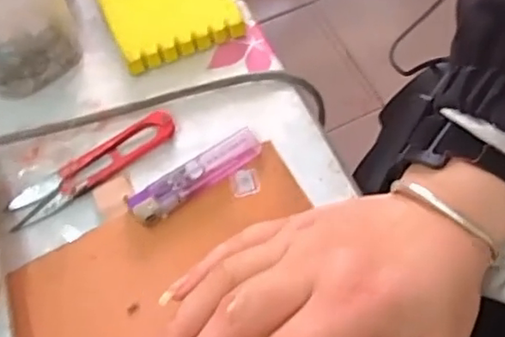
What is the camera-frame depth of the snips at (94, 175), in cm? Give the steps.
Edges: (10, 229), (175, 128)
Actual size parallel to the image plane ≈ 11.0 cm
Apparent size = √((175 - 10)² + (229 - 128)²) = 193 px
Focal length ≈ 600 px
Depth = focal length × actual size / apparent size = 600 × 11.0 / 193 = 34.2 cm
